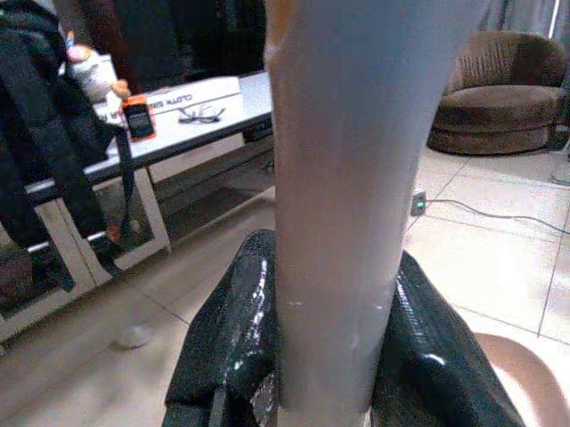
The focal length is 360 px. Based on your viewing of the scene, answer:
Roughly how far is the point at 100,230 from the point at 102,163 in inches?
5.96

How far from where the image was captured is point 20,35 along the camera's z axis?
48.6 centimetres

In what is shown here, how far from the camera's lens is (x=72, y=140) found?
606 millimetres

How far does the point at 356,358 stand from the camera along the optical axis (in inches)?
2.42

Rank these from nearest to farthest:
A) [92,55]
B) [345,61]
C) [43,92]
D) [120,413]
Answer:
[345,61] → [43,92] → [92,55] → [120,413]

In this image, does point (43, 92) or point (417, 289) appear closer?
point (417, 289)

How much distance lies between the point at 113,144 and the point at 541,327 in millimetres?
1133

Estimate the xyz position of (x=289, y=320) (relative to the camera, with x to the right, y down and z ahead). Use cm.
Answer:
(0.1, 1.8, 6.2)

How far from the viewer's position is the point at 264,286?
6.5cm

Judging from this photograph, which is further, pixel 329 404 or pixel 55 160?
pixel 55 160

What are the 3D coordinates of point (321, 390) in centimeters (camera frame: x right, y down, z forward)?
(0.7, 3.2, 6.5)

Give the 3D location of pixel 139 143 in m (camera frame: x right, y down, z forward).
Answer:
(-0.300, -0.145, 0.752)

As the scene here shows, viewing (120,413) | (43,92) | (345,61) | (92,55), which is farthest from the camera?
(120,413)

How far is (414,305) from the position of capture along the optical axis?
0.204 ft

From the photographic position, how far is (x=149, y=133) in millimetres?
778

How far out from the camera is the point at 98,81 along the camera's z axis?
65.6 centimetres

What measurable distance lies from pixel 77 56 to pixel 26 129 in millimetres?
205

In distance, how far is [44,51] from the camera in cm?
52.8

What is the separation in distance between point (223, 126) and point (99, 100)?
240 millimetres

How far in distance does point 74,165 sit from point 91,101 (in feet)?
0.682

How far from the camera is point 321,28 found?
0.168ft

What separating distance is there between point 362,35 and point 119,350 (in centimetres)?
122.8

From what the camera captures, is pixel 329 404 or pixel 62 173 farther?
pixel 62 173
